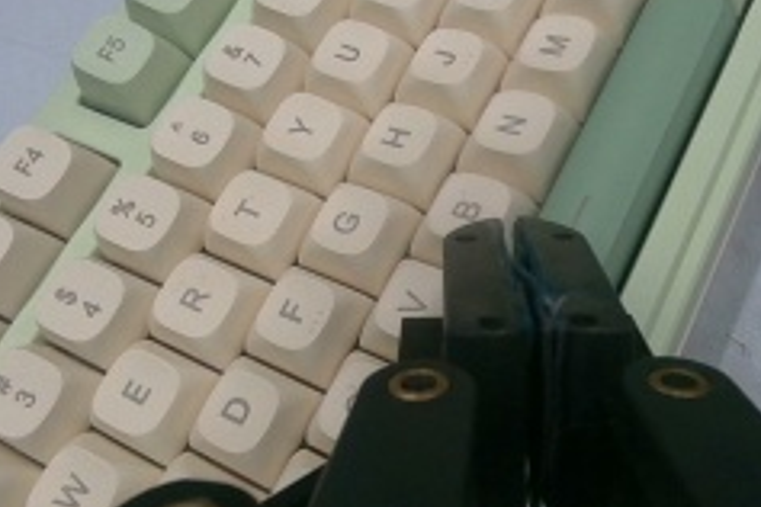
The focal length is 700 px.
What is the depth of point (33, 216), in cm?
13.4
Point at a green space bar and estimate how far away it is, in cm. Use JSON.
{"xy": [605, 194], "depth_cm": 11.7}
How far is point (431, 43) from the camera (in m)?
0.135
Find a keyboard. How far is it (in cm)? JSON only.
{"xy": [332, 97], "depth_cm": 13.7}
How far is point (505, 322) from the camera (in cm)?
8.4
